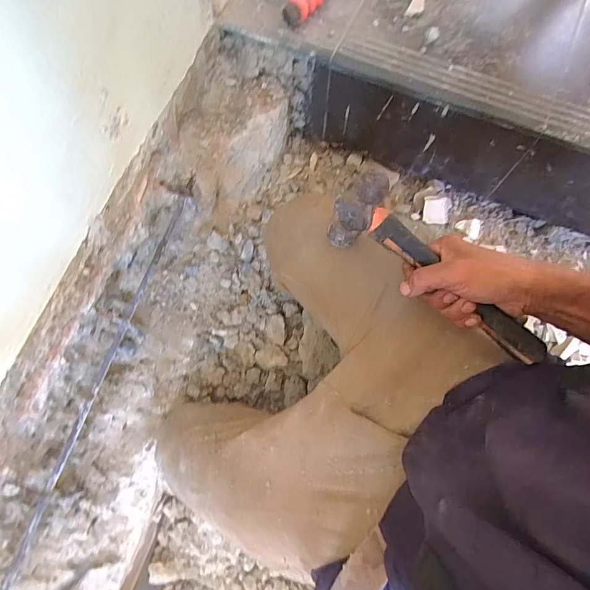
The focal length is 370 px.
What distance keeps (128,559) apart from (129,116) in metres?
0.683

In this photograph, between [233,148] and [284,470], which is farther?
[233,148]

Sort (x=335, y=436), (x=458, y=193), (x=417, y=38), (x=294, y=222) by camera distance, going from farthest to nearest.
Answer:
(x=458, y=193)
(x=417, y=38)
(x=294, y=222)
(x=335, y=436)

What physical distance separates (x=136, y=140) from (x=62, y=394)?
36.2 cm

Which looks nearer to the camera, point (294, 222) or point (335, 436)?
point (335, 436)

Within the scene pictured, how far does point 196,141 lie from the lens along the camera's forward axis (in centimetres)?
58.5

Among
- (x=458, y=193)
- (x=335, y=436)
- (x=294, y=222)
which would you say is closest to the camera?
(x=335, y=436)

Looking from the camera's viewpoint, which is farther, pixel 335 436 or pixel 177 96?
pixel 177 96

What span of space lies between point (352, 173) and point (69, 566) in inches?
30.50

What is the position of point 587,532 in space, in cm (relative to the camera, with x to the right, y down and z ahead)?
(14.0, 11.4, 17.9)

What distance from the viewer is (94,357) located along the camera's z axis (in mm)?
561

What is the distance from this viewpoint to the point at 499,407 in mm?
341

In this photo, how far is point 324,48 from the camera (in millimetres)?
527

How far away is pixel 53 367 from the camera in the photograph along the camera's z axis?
48.4 centimetres

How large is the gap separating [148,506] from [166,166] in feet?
1.830

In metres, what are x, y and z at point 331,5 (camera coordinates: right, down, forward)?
(0.054, -0.422, 0.546)

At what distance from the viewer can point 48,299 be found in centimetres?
42.3

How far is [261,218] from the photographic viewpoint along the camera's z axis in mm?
666

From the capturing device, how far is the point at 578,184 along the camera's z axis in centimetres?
53.4

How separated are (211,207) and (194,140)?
4.20 inches

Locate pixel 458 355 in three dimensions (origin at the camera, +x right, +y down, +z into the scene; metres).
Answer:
(0.182, 0.067, 0.417)

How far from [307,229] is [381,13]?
1.163 feet

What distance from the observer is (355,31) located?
552mm
